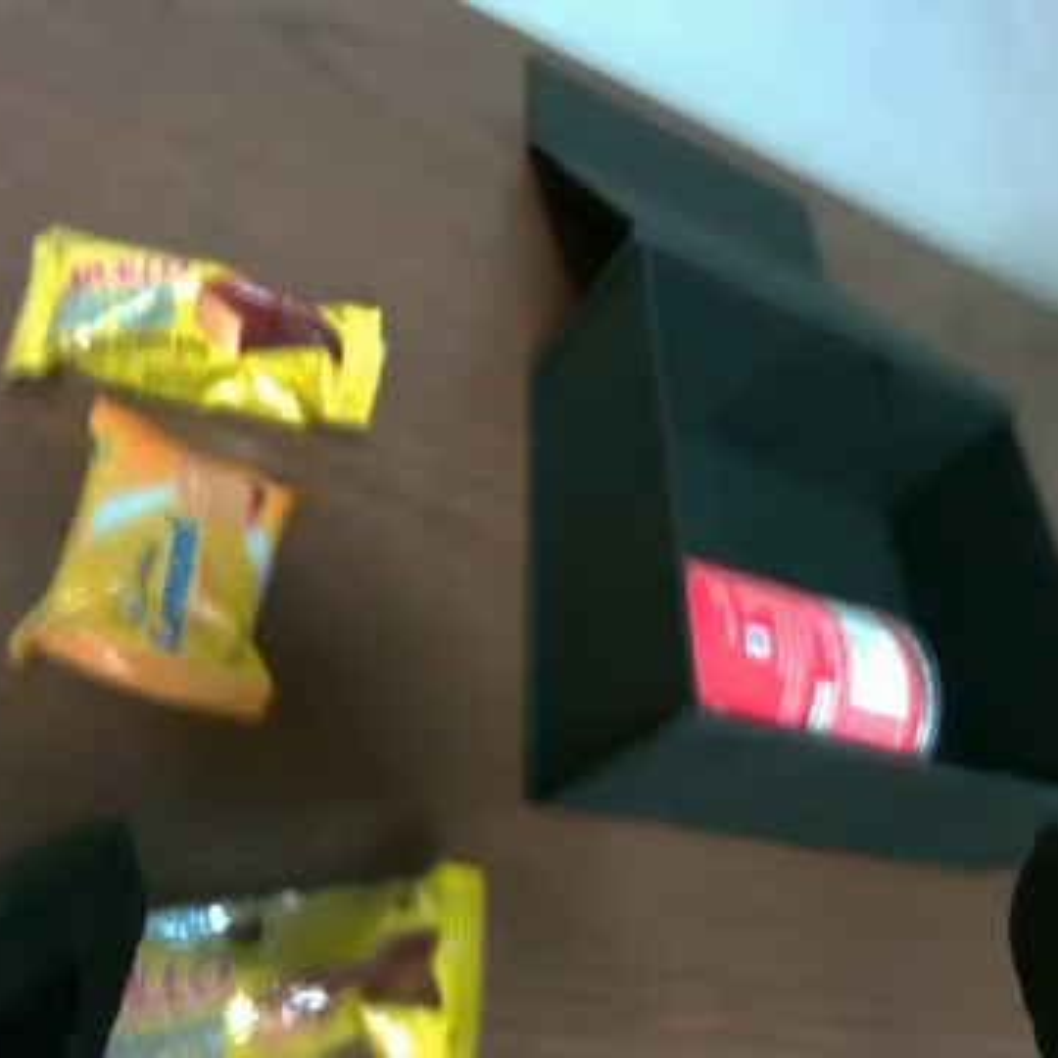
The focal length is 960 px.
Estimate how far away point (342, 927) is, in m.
0.218
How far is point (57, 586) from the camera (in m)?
0.235
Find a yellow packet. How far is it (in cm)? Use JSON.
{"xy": [142, 318], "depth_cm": 27.1}
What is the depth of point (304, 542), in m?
0.295
